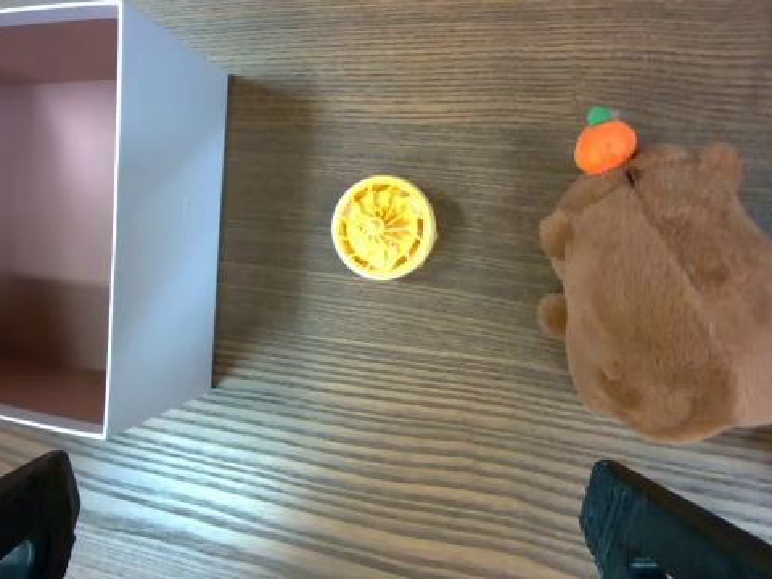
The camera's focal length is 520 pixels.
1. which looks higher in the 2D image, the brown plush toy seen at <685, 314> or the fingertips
In the 2D image, the brown plush toy seen at <685, 314> appears higher than the fingertips.
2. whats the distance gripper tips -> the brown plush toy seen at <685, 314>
131mm from the fingertips.
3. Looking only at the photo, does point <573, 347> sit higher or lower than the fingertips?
In the photo, point <573, 347> appears higher than the fingertips.
